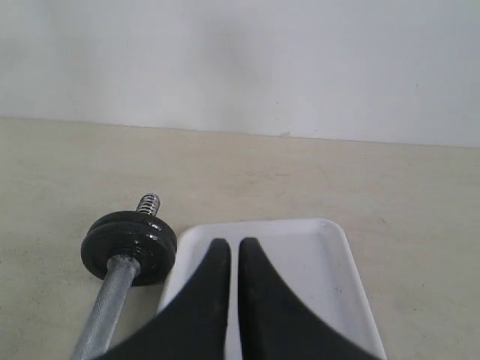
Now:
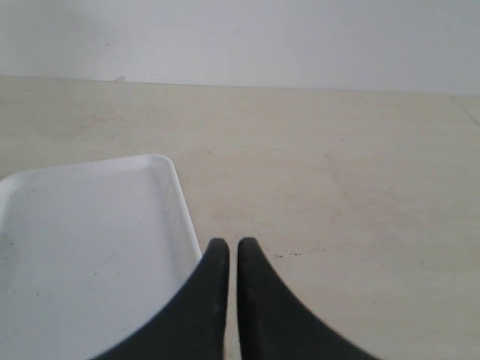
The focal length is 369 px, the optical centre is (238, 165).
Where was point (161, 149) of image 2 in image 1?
[329, 213]
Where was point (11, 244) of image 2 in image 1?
hidden
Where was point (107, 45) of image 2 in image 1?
[277, 103]
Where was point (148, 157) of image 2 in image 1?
[317, 221]
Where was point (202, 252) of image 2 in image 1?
[384, 347]
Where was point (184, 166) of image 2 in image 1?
[356, 235]
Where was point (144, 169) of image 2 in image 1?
[312, 234]
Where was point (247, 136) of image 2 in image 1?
[428, 206]
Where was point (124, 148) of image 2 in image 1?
[292, 209]
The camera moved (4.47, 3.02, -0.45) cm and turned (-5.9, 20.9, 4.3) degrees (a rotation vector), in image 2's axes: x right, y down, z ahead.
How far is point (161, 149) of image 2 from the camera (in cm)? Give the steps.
Same point in image 1: (329, 213)
Lens distortion: small
With the camera's turn undone = (329, 213) rotated by (5.9, -20.9, -4.3) degrees = (194, 172)
Disparity in x = 194 - 161 = 33 px
Pixels from centre = 194 - 238 = -44 px
Depth = (focal length * move right - pixels from centre * move ahead) / disparity = (369 * 4.47 - (-44) * (-0.45)) / 33 = (1649.43 - 19.8) / 33 = 1629.63 / 33 = 49.4 cm
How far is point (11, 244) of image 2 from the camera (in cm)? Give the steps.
Same point in image 1: hidden, so can't triangulate
Depth by eye ~ 35.2 cm
